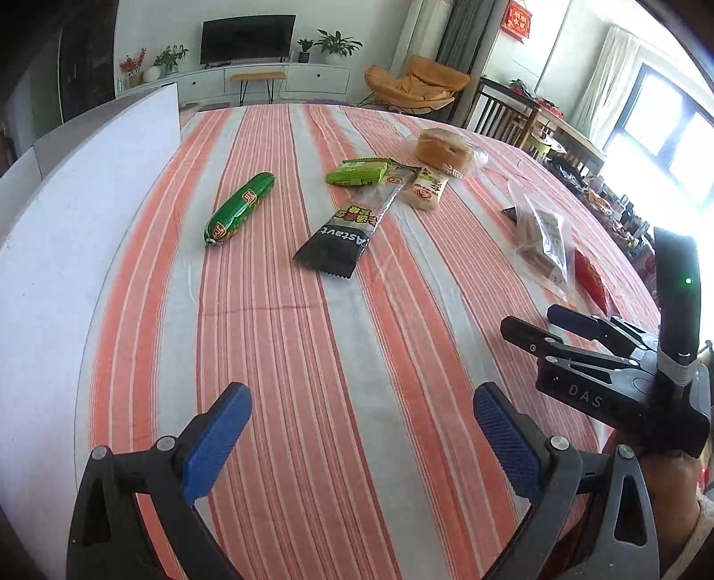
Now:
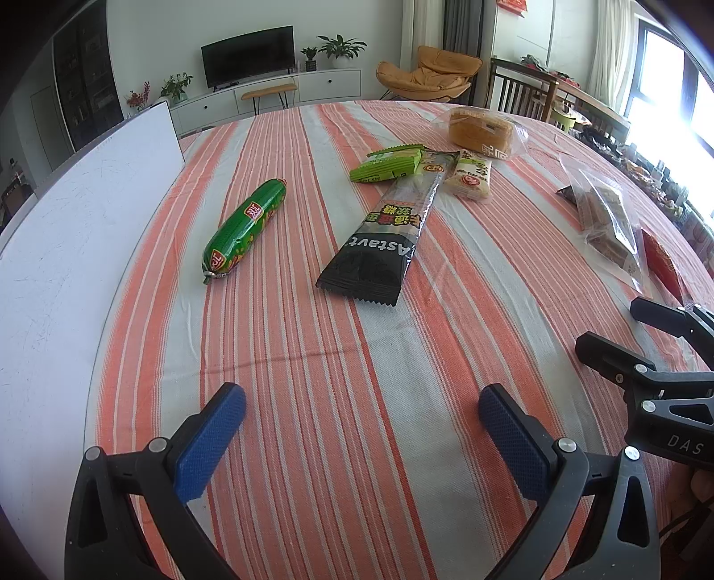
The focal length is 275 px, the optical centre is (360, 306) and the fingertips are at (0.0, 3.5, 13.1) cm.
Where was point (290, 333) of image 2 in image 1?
[271, 291]
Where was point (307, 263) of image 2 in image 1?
[286, 242]
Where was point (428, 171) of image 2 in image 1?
[390, 182]
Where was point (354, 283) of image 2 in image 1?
[321, 260]
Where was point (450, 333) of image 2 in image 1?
[388, 304]
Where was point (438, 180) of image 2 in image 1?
[397, 190]
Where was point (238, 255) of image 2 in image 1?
[234, 229]
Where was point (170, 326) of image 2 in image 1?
[172, 277]
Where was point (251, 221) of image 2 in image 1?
[246, 204]
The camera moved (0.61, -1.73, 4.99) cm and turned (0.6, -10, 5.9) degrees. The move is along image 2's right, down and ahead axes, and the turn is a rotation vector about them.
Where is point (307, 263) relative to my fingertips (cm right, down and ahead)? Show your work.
Match in image 1: (286, 242)
Lens distortion: too large to triangulate
Depth: about 15.7 cm
Right of the camera = (x - centre x) * depth / focal length = (307 - 360) * 15.7 / 275 = -3.0 cm
Down from the camera = (y - centre y) * depth / focal length = (263 - 306) * 15.7 / 275 = -2.5 cm
From the fingertips = (right, down, depth) - fingertips = (-3.0, -2.5, 15.7) - (0.0, 3.5, 13.1) = (-3.0, -6.0, 2.6) cm
Between the fingers? no
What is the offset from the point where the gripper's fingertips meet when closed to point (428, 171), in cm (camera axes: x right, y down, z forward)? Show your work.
Match in image 1: (390, 182)
Lens distortion: too large to triangulate
Depth: about 20.2 cm
Right of the camera: about 5.5 cm
Down from the camera: about -11.2 cm
From the fingertips = (right, down, depth) - fingertips = (5.5, -11.2, 20.2) - (0.0, 3.5, 13.1) = (5.5, -14.7, 7.1) cm
Between the fingers? no
